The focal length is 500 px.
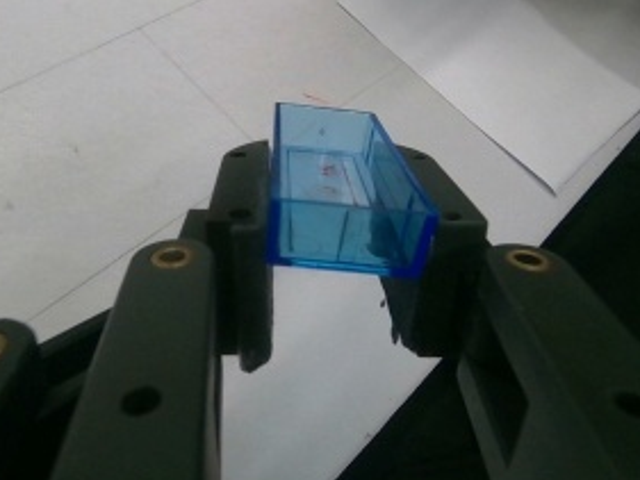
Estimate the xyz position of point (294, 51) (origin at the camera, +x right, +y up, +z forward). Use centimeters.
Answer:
(-1.3, 9.4, 24.2)

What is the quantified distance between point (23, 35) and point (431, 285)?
0.22 m

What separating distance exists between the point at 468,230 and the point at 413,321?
0.066 ft

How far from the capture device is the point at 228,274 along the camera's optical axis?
0.291 ft

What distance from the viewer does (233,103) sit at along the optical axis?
22.0cm

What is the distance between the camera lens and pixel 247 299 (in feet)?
0.29

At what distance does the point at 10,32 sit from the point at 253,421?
197mm

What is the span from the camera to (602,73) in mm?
287

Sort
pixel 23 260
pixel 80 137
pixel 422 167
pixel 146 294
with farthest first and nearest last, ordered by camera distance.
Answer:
pixel 80 137 > pixel 23 260 > pixel 422 167 > pixel 146 294

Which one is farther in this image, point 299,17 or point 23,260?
point 299,17

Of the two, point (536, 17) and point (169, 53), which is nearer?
point (169, 53)

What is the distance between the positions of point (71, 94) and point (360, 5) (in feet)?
0.52

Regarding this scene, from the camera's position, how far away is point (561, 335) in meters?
0.07

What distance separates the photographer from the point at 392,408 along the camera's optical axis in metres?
0.18

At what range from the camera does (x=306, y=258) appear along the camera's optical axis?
91 millimetres

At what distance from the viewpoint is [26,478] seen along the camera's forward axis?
0.06 metres

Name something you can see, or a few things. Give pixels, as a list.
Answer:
- clear blue rectangular cap [349,203]

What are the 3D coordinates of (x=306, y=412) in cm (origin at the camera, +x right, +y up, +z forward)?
(-0.5, -5.9, 16.9)
